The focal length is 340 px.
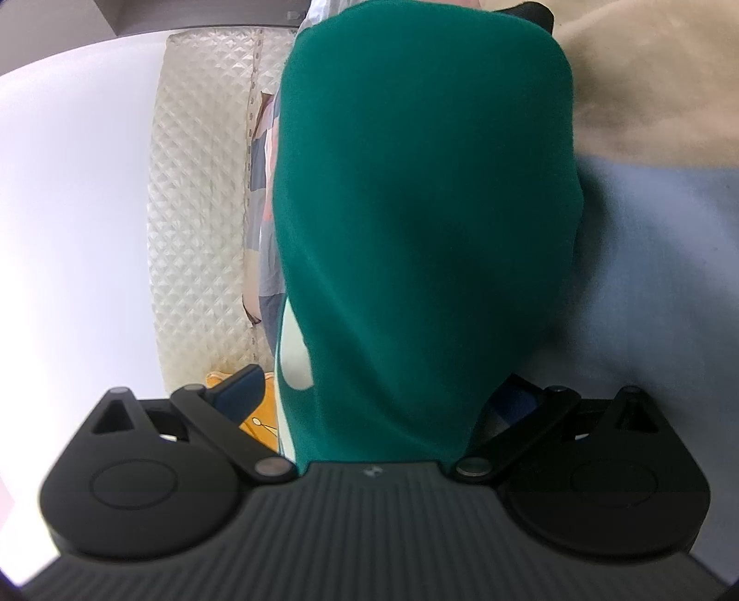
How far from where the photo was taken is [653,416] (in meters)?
0.063

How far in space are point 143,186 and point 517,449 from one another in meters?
1.294

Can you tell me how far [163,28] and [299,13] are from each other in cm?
52.9

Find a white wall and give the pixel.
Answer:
(69, 208)

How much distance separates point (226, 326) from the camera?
1.075 metres

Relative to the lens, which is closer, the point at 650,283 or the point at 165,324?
the point at 650,283

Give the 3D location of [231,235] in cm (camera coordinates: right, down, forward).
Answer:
(-46.0, -16.6, 102.7)

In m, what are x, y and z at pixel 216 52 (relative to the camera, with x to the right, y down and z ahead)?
(-0.544, -0.807, 0.882)

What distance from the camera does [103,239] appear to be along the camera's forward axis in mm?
957

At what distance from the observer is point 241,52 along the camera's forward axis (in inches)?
35.57

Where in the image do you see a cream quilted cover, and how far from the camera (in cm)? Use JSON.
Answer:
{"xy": [199, 208], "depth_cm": 98.7}

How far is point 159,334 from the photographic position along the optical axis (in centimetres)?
103.8

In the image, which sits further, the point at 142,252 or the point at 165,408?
the point at 142,252

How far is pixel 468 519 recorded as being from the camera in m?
0.043

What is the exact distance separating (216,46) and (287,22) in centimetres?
27.0

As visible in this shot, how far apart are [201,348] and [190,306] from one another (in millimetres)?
153

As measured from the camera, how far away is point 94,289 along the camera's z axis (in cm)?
97.5

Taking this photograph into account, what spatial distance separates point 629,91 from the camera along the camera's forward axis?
0.249 feet

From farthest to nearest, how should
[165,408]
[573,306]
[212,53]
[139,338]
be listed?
[139,338] > [212,53] > [573,306] > [165,408]
